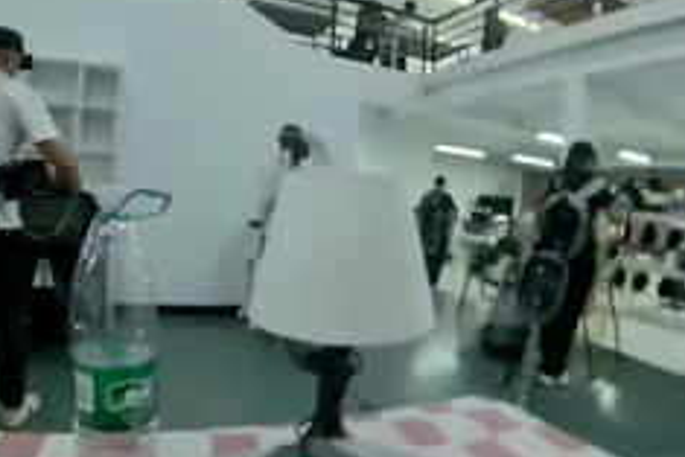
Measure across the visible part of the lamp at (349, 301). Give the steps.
True span ≈ 18.6 cm
Edges: (252, 301), (432, 301)
Apparent span = 432 - 252 = 180 px
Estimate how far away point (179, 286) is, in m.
3.068
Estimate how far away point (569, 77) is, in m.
3.106
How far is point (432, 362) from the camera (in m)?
2.674
